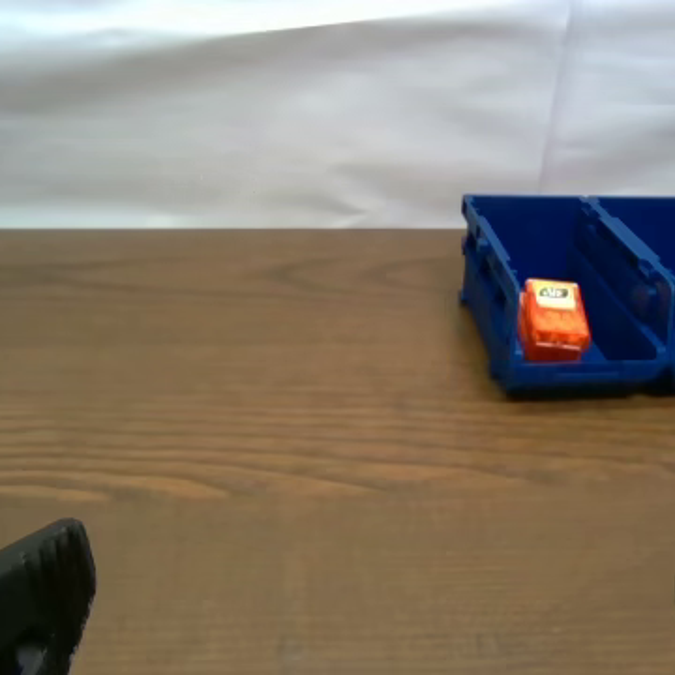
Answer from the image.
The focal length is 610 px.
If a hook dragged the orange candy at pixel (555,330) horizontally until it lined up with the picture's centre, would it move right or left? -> left
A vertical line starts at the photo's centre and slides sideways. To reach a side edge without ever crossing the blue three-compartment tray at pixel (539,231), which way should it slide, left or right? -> left
